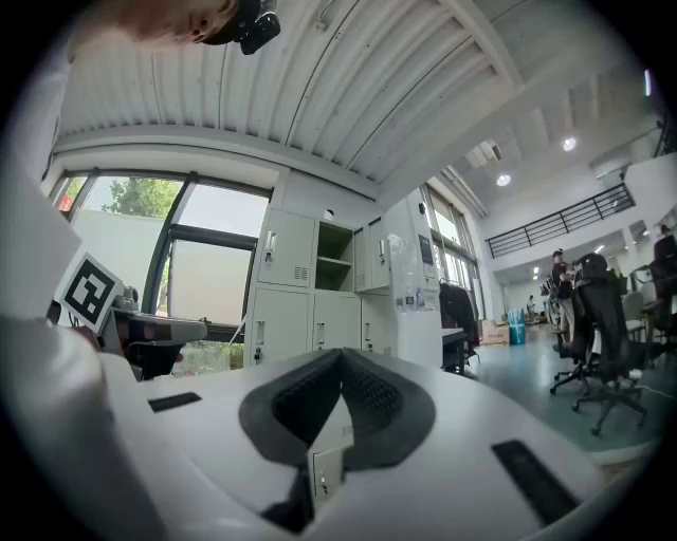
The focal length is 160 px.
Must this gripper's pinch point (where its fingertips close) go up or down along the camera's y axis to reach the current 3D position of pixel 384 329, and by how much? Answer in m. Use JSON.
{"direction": "down", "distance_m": 0.332}

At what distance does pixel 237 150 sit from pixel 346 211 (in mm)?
1307

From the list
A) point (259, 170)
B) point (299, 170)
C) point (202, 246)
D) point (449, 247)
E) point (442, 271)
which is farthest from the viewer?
point (449, 247)

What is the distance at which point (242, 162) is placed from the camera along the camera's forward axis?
1232mm

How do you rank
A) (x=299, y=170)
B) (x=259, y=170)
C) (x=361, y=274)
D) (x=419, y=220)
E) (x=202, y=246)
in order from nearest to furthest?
(x=361, y=274) < (x=202, y=246) < (x=259, y=170) < (x=299, y=170) < (x=419, y=220)

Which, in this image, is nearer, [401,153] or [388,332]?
[388,332]

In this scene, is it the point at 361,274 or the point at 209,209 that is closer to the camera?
the point at 361,274

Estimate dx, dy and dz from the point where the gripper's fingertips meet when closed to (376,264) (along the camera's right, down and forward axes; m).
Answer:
(0.192, -0.084, 0.767)

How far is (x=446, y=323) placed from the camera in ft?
6.28

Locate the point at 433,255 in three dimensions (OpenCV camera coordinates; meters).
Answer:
(1.464, -0.244, 2.382)

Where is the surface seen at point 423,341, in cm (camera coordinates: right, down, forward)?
(62.1, 55.1, 109.2)

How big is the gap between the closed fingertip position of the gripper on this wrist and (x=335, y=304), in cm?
78.2

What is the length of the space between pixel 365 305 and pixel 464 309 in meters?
2.04

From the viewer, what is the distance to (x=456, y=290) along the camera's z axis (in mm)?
2156

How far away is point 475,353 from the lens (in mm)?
2120

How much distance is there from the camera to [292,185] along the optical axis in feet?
4.80

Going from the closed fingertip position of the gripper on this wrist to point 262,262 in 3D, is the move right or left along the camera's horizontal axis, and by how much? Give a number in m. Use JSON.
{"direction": "left", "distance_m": 0.388}

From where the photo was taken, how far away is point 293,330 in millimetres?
731

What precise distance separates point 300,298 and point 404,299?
2.590ft

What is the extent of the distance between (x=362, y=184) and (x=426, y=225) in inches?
57.37

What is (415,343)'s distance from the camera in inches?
41.20

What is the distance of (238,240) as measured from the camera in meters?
1.34

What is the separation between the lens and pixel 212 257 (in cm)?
124.0

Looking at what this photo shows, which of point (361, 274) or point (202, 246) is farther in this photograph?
point (202, 246)

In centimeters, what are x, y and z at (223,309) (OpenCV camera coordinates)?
(-106.1, 34.8, 121.6)

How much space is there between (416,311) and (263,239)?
116.8cm

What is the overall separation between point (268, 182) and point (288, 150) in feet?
1.31
